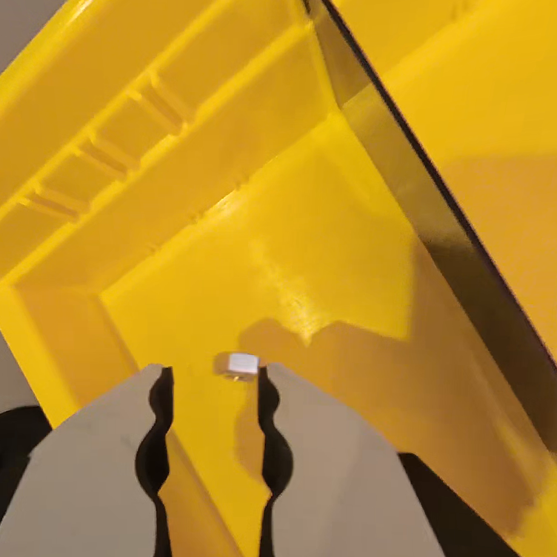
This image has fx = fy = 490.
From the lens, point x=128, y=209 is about 18.4 cm away.
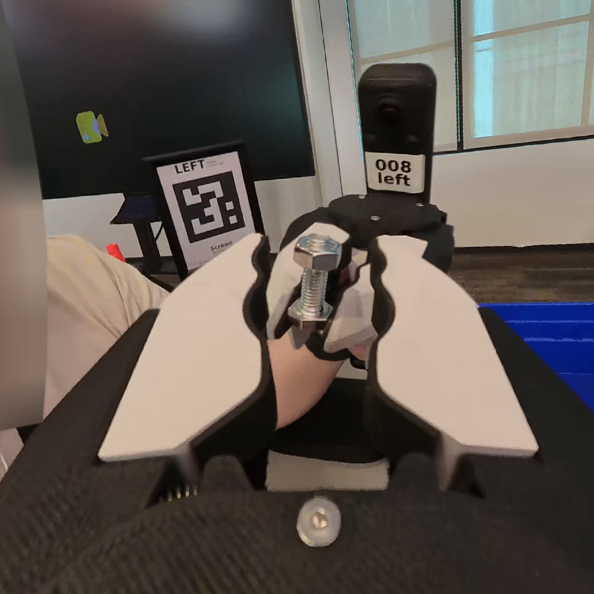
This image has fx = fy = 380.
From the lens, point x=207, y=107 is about 148.4 cm away.
